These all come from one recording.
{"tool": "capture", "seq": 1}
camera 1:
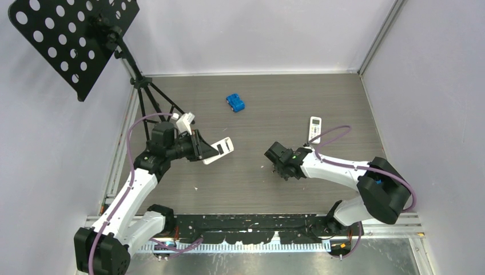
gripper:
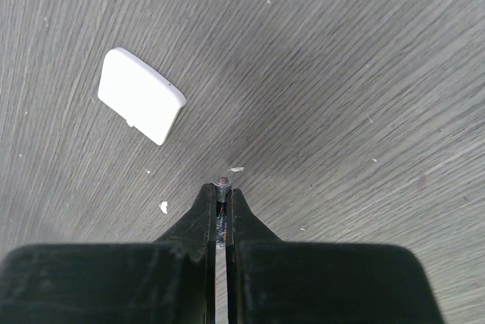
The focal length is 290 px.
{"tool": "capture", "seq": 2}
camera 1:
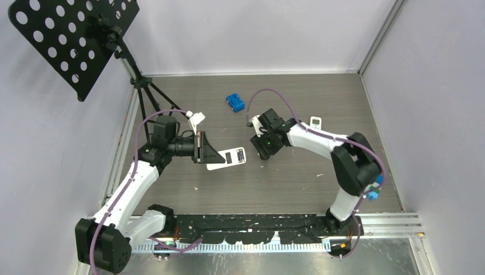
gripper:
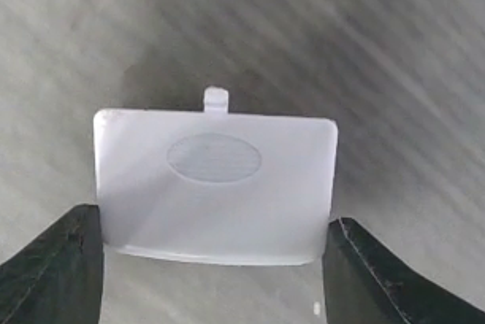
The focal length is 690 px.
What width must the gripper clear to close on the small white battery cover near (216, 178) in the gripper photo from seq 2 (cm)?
4.9 centimeters
